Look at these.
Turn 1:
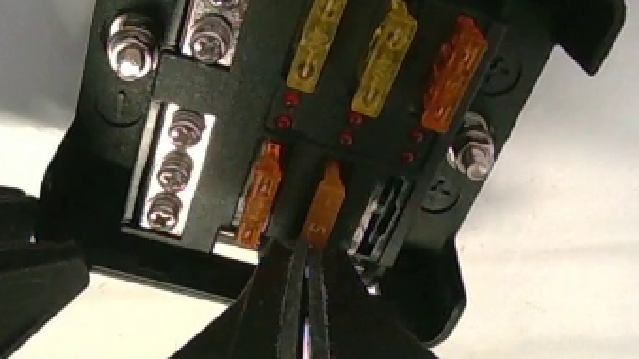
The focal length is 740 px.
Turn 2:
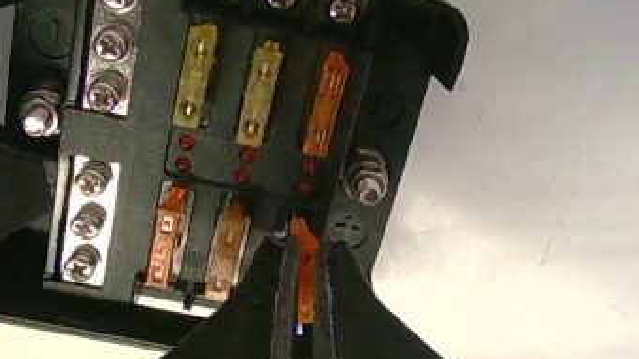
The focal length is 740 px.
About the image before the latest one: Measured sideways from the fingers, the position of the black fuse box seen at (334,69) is 0.3 inches right.
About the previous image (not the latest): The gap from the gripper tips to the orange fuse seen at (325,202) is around 0.8 inches.
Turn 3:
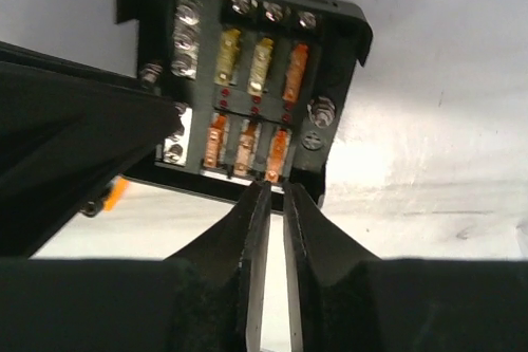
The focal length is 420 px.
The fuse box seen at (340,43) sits 2.3 inches from the gripper's fingertips.
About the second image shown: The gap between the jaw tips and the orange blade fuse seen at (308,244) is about 0.3 inches.
